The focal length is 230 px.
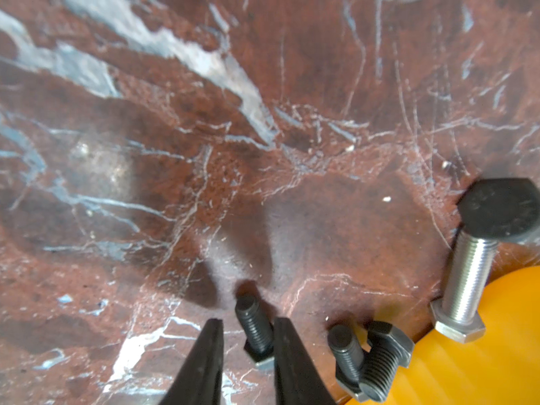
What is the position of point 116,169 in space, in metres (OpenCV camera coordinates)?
(-0.046, -0.009, 0.063)

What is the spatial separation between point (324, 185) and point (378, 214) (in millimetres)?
32

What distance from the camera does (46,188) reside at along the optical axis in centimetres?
6.0

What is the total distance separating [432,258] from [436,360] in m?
0.070

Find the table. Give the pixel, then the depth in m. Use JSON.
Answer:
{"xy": [101, 176], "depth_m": 0.063}

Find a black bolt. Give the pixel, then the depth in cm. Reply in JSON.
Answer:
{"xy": [255, 329], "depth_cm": 9.9}

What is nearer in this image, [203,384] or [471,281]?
[203,384]

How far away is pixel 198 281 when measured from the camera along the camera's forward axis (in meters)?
0.092

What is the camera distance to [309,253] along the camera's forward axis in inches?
4.00

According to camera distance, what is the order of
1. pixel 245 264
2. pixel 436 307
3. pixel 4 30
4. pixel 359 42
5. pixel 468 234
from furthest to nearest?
pixel 436 307
pixel 468 234
pixel 245 264
pixel 359 42
pixel 4 30

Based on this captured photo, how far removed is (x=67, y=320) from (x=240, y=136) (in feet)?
0.318

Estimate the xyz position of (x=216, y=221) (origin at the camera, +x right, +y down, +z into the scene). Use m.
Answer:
(-0.020, 0.006, 0.081)

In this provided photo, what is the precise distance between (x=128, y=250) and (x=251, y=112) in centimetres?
6.2

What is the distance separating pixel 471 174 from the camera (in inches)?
4.16

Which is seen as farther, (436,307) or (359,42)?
(436,307)

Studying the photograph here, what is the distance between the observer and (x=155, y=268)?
0.083 m

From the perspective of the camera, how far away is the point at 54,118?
5.3cm

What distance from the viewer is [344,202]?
0.093 meters

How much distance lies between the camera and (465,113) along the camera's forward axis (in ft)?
0.293
